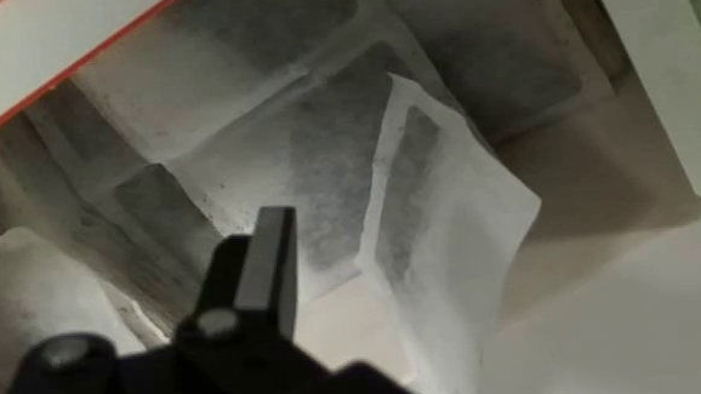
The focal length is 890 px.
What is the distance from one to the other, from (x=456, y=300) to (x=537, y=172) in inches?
2.54

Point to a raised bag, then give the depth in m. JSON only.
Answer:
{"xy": [454, 223], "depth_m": 0.213}

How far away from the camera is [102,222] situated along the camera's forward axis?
0.275 metres

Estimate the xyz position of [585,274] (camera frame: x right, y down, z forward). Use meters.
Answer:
(0.057, 0.019, 0.215)

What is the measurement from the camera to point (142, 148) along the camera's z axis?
0.247 m

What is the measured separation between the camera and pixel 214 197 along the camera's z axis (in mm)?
262

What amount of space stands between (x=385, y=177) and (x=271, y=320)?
13.1 centimetres

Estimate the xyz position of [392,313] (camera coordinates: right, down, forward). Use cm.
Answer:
(1.2, 3.2, 24.7)

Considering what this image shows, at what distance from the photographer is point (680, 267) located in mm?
211

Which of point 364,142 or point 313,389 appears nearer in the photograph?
point 313,389

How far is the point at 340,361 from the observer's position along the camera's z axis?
0.258 meters

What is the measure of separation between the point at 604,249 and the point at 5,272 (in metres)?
0.164

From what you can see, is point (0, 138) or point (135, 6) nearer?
point (135, 6)

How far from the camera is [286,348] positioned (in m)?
0.115

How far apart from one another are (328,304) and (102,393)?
6.88 inches

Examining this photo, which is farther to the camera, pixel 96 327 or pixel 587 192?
pixel 96 327

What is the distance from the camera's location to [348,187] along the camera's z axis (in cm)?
26.2

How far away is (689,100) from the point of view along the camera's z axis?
191mm
